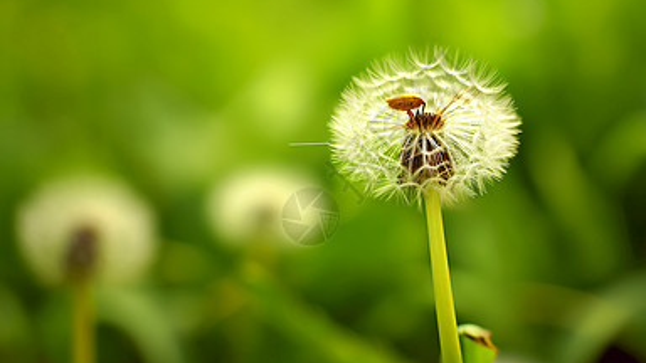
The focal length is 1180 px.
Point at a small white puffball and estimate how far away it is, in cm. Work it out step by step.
Pixel: (86, 231)
Edges: (17, 227), (153, 236)
Size in pixels = √((153 − 17)² + (236 − 227)²) = 136 px
Physical size ≈ 4.6 cm
Depth = focal length × physical size / size in pixels = 1180 × 4.6 / 136 = 39.9 cm
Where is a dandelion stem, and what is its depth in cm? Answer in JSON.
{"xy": [83, 328], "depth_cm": 32.3}
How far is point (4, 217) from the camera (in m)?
0.50
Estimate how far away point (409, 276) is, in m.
0.44
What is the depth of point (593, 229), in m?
0.44
